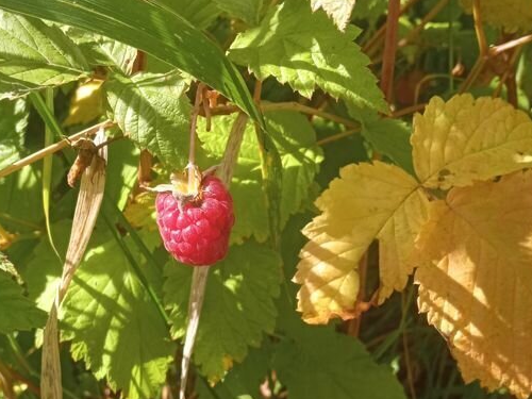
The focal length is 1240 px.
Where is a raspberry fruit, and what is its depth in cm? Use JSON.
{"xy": [196, 218], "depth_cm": 24.8}
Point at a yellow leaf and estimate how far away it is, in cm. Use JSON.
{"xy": [353, 235], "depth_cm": 27.2}
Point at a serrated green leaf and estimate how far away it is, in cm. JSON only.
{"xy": [116, 326], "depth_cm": 30.7}
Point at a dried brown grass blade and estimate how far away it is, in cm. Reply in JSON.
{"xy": [199, 305], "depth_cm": 26.9}
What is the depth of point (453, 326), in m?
0.266
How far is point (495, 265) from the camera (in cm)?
26.9
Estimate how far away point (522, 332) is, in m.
0.266
